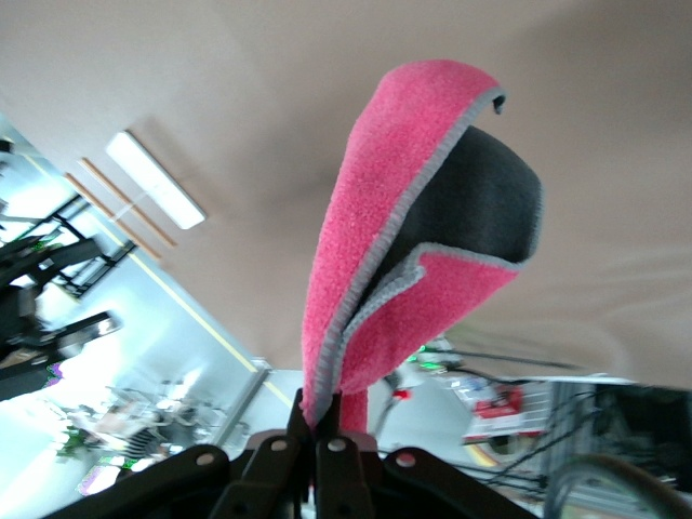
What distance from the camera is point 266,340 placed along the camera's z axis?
130.4 cm

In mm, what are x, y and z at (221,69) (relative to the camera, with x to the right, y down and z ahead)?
(-200, -300, 650)

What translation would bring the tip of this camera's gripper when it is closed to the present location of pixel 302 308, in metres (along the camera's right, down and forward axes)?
(-0.107, 0.061, 0.902)

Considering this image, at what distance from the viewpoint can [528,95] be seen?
0.48m

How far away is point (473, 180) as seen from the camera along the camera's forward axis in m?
0.19

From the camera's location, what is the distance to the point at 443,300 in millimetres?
179

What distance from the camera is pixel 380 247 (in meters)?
0.14

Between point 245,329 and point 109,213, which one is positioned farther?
point 245,329

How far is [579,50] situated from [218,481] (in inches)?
20.01

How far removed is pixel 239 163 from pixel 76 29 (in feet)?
1.17

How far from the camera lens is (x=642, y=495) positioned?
66 mm

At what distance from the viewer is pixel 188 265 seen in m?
1.18

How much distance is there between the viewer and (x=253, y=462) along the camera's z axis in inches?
4.31

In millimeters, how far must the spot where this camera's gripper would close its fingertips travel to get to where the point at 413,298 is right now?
59

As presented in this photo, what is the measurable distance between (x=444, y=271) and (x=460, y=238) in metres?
0.02

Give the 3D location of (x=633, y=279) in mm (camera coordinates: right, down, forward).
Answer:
(408, 26, 595)

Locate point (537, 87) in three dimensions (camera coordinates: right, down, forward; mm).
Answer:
(216, -199, 475)

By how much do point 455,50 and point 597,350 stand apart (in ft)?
1.85

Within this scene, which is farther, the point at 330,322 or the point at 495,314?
the point at 495,314

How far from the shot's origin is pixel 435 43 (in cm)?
48.9

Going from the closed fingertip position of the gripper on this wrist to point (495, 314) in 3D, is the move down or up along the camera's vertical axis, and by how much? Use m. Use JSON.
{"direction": "down", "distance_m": 0.038}

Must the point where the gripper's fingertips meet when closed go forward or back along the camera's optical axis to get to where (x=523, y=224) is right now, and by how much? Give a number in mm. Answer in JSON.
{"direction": "forward", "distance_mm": 20}

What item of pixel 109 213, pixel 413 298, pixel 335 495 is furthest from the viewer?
pixel 109 213

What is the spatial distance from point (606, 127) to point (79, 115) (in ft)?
3.24

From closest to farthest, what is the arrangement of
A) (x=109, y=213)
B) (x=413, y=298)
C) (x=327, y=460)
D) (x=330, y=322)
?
(x=327, y=460)
(x=330, y=322)
(x=413, y=298)
(x=109, y=213)

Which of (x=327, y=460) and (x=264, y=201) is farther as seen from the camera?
(x=264, y=201)

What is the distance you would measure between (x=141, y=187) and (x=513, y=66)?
0.86m
